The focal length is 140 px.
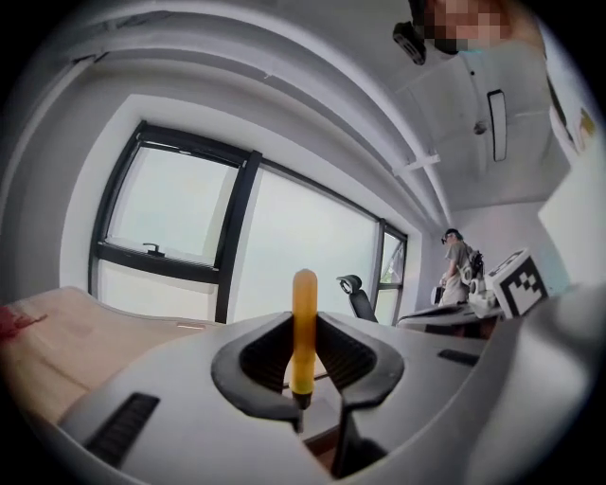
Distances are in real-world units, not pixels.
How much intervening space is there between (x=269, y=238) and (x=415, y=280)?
7.961ft

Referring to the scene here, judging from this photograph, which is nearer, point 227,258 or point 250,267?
point 227,258

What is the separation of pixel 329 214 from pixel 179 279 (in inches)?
52.58

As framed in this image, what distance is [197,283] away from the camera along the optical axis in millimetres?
767

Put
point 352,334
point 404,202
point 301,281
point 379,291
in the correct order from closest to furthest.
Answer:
point 352,334, point 301,281, point 404,202, point 379,291

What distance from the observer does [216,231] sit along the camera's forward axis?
862 mm

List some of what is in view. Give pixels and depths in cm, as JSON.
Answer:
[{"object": "yellow-handled screwdriver", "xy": [303, 327], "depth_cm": 9.5}]

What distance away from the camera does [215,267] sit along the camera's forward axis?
2.620 feet

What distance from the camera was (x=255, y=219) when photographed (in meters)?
1.012

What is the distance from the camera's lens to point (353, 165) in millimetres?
1077

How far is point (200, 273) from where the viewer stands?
2.493 feet

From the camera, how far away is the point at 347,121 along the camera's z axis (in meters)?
0.756

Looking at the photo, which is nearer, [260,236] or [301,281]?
[301,281]

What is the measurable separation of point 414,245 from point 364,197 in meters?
1.604

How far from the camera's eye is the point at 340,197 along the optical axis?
4.549 feet

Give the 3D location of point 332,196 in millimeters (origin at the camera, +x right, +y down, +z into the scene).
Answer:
(297, -447, 1349)

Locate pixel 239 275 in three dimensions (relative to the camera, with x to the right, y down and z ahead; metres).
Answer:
(-0.443, 0.232, 0.938)

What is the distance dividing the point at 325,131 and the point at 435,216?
2.100 meters
